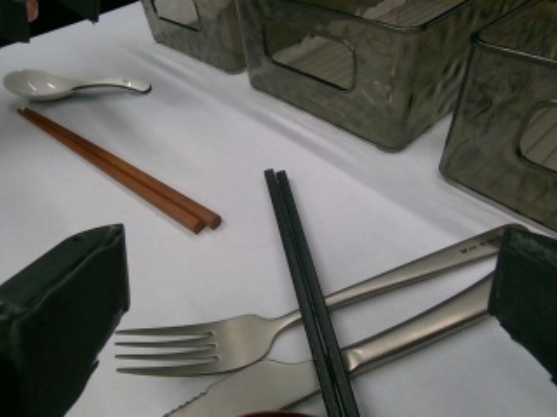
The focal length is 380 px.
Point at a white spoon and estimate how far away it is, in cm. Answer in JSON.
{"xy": [63, 84], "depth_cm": 34.9}
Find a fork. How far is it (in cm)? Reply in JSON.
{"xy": [249, 336], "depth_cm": 16.2}
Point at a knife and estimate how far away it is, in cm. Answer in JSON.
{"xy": [389, 341], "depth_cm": 14.9}
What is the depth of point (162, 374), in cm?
15.6
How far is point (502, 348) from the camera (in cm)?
14.5
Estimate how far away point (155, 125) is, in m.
0.297
